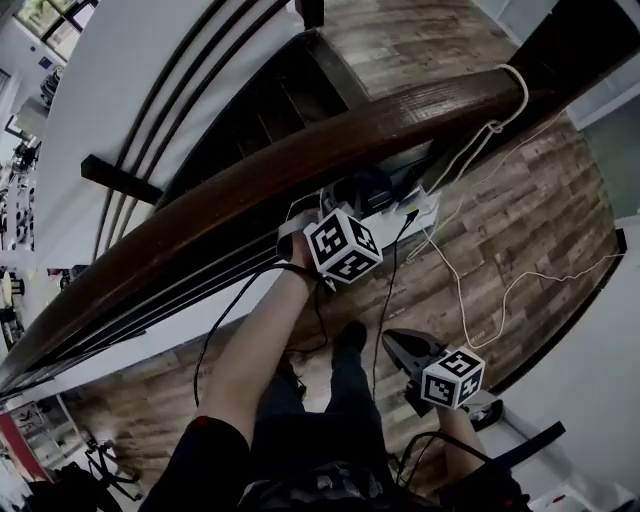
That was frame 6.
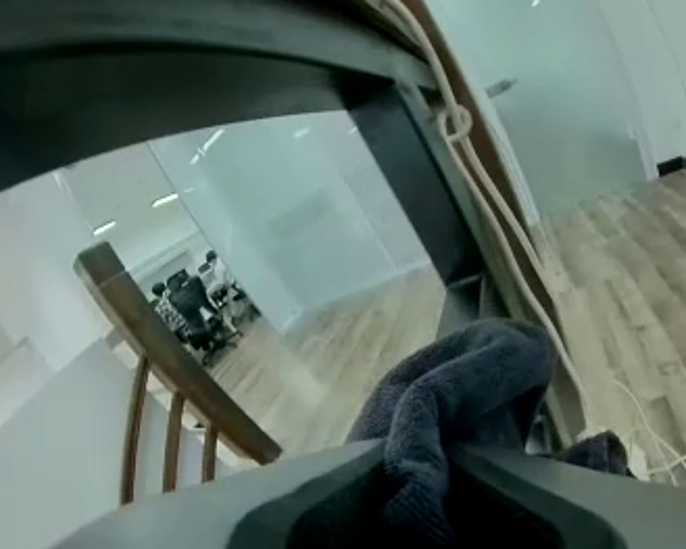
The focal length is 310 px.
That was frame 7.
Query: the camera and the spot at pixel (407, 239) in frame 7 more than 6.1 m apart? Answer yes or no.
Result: No
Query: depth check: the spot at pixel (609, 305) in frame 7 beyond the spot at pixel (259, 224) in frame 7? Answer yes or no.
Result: No
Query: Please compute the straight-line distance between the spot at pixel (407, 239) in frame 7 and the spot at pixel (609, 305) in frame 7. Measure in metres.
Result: 1.67 m
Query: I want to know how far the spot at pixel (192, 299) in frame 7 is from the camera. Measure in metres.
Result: 3.66 m
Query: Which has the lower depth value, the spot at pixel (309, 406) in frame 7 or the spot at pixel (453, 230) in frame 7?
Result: The spot at pixel (453, 230) in frame 7
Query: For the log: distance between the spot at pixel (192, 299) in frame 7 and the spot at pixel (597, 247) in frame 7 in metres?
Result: 3.92 m
